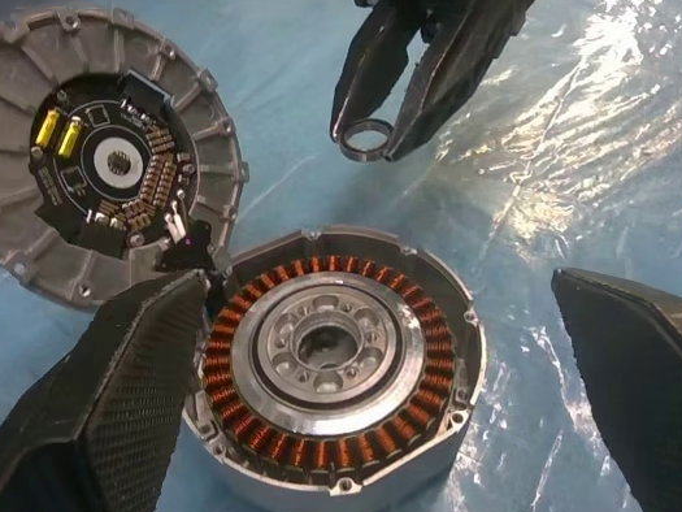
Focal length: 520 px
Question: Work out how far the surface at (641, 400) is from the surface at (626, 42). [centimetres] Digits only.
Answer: 34.6

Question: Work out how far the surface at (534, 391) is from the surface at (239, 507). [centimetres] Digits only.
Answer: 10.4

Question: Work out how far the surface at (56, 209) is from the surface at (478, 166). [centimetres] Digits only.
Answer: 19.9

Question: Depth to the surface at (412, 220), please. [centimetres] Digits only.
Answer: 23.8

